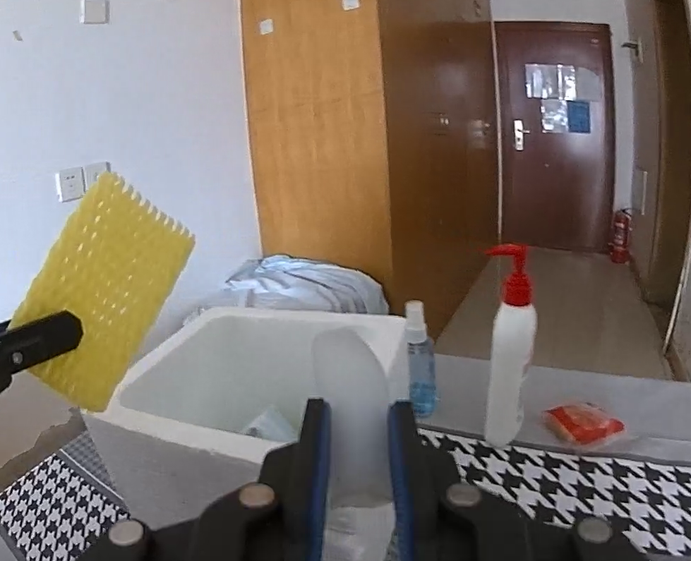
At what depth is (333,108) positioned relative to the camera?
144.7 centimetres

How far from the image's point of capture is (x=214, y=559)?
0.193ft

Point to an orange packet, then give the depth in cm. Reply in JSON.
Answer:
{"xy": [582, 423], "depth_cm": 37.2}

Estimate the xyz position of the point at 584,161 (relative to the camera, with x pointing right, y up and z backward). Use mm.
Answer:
(2010, 1028, -3166)

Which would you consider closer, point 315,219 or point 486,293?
point 315,219

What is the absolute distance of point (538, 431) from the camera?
40.5cm

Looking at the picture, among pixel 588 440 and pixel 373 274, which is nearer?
pixel 588 440

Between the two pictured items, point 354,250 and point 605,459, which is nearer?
point 605,459

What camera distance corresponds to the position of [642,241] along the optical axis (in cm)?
254.3

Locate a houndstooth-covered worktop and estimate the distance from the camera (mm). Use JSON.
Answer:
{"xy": [603, 485], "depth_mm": 315}

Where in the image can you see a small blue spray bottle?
[419, 358]

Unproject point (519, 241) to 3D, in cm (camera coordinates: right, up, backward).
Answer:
(156.2, 36.0, -366.4)

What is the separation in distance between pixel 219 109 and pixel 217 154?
6.90 inches

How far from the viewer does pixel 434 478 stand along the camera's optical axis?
0.083 metres

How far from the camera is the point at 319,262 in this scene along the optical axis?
169.4 centimetres

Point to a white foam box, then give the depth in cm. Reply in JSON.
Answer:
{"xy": [160, 386], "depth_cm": 28.6}

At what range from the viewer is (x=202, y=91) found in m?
1.395

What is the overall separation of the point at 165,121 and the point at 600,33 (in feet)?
11.239

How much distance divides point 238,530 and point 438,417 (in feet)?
1.371

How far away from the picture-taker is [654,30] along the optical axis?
5.867 feet

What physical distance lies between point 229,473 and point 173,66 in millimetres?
1441

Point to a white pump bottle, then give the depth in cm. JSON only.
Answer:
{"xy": [511, 358], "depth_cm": 36.1}
